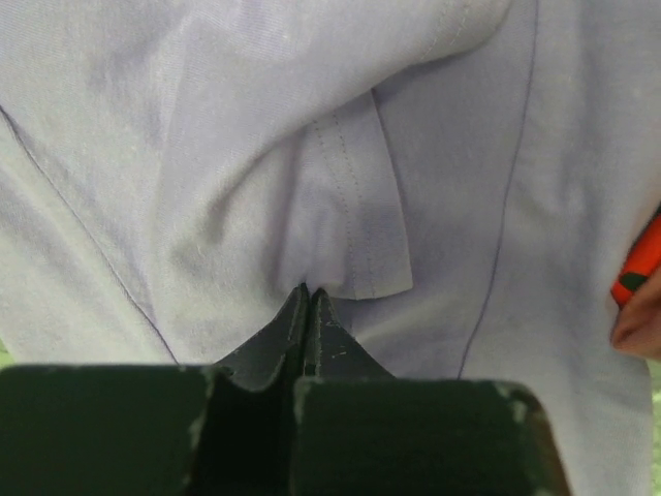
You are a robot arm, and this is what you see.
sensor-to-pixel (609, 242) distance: 125 mm.
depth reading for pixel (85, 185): 135 mm.
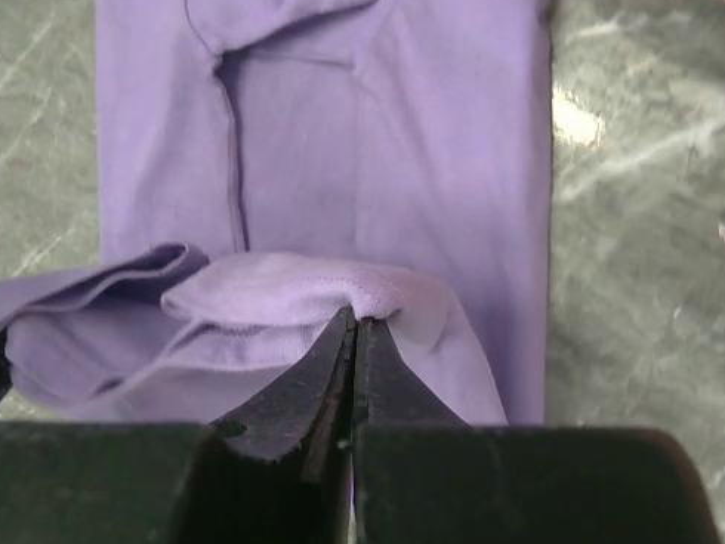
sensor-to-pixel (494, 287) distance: 258 mm.
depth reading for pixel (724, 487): 235 mm.
